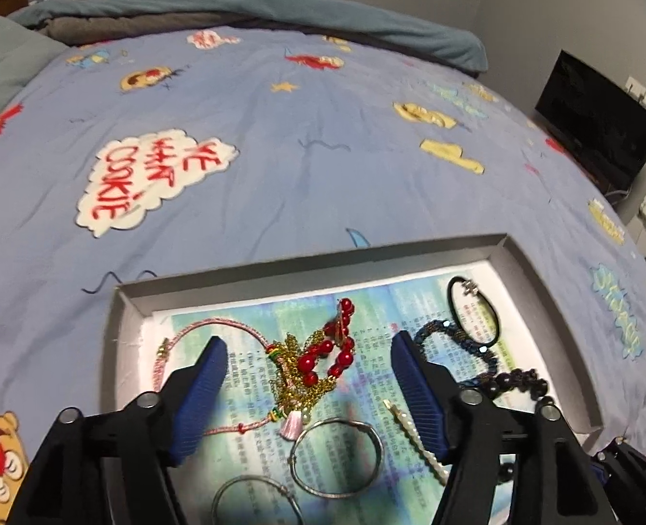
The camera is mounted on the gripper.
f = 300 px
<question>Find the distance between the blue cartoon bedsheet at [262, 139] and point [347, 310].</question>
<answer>Straight line: 0.215 metres.</answer>
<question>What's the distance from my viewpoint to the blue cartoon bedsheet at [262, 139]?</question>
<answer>Around 0.296 metres.</answer>
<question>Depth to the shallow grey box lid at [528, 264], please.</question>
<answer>The shallow grey box lid at [528, 264] sits about 0.204 metres away.</answer>
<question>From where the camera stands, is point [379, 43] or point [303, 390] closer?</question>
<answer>Pretty sure it's point [303, 390].</answer>
